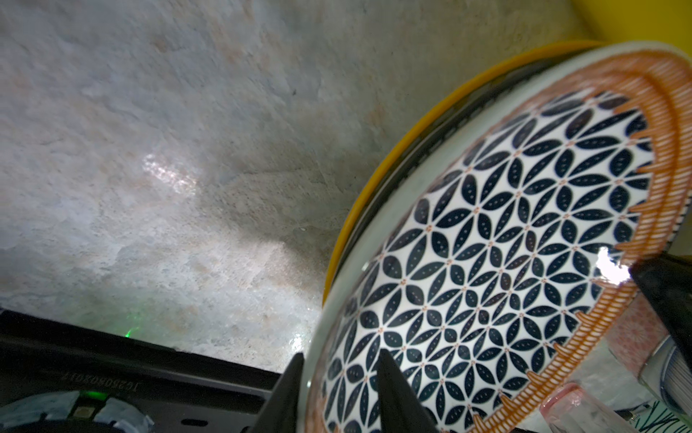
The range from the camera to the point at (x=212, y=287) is 13 centimeters.
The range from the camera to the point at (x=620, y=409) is 43 centimeters.
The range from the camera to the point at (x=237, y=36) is 9 centimeters.
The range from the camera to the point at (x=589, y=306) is 16 centimeters.
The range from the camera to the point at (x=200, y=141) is 10 centimeters.
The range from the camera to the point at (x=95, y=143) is 9 centimeters.
